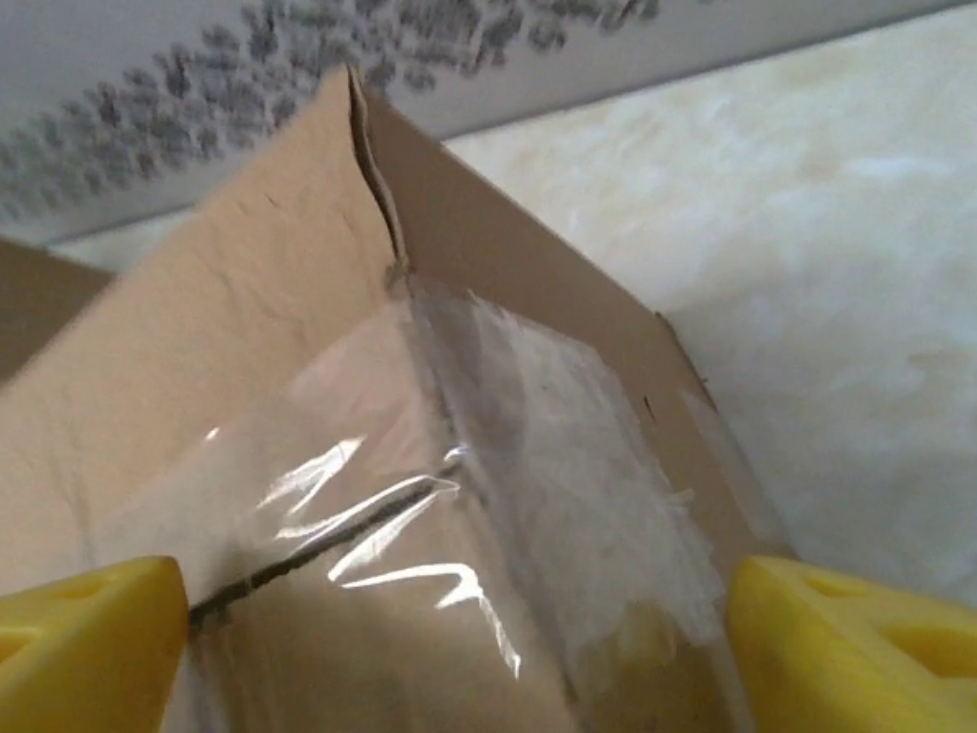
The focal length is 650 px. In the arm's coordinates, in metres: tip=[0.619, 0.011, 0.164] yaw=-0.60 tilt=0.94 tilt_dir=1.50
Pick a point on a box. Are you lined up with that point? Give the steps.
Box: pixel (286, 257)
Spot straight below the gripper: (457, 589)
Error right in the image ~ -0.013 m
Error up in the image ~ 0.047 m
Image right, in the arm's axes = (cos(yaw), sin(yaw)) = (cos(-0.60), sin(-0.60)) = (0.825, -0.565)
Image up, in the arm's axes = (-sin(yaw), cos(yaw)) = (0.565, 0.825)
Move = error right * image right + error up * image up = -0.013 * (0.825, -0.565) + 0.047 * (0.565, 0.825) = (0.016, 0.046) m
Goal = tip + move = (0.619, 0.011) + (0.016, 0.046) = (0.635, 0.057) m
Distance to move = sqrt(0.016**2 + 0.046**2) = 0.049 m
Lined up (within 0.02 m)? 0.049 >= 0.02, so no
